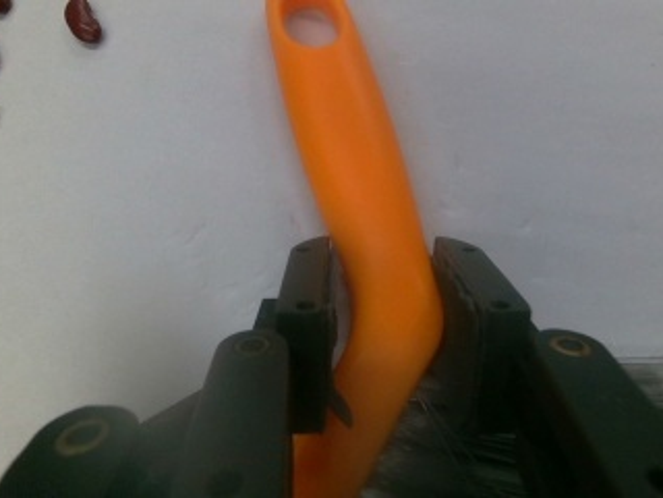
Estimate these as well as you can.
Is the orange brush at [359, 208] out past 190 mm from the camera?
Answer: No.
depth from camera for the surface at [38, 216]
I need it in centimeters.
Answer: 12.1 cm.
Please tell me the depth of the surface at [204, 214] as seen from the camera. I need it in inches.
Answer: 4.6 in.
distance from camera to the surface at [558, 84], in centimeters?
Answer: 12.2 cm.
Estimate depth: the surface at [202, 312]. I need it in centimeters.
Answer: 11.1 cm.
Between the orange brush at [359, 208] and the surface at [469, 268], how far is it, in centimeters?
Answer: 2.4 cm.
